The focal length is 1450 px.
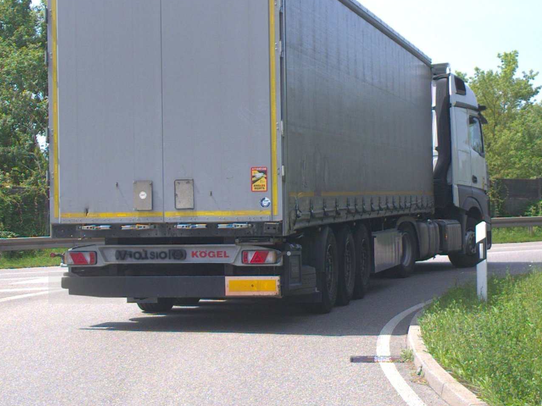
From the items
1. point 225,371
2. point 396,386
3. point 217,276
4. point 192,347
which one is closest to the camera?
point 396,386

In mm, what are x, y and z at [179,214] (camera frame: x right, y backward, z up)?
(-933, -14801, -119)

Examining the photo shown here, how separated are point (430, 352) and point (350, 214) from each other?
199 inches

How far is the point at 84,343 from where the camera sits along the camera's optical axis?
14.1 metres

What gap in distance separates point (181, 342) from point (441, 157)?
47.5 feet

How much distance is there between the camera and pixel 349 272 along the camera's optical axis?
58.7 ft

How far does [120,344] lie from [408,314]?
4.59 metres

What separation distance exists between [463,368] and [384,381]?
2.16 feet

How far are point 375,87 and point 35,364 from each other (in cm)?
865

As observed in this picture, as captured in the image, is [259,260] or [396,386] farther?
[259,260]

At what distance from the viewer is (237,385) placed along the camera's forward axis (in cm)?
1108

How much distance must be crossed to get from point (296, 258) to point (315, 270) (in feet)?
1.30

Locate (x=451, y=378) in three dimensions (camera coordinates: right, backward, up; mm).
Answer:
(1343, -10873, -1302)

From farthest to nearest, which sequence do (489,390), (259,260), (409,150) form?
(409,150)
(259,260)
(489,390)

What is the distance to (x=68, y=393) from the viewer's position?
1066 cm

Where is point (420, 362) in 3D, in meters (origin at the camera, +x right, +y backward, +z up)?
(1.27, -12.40, -1.35)

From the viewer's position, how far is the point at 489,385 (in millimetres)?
10069

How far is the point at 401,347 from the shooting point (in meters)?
13.7

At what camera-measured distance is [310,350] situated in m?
13.6

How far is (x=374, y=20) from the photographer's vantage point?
19896mm

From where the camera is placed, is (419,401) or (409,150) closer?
(419,401)

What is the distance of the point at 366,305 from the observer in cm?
1903

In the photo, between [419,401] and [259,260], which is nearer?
[419,401]
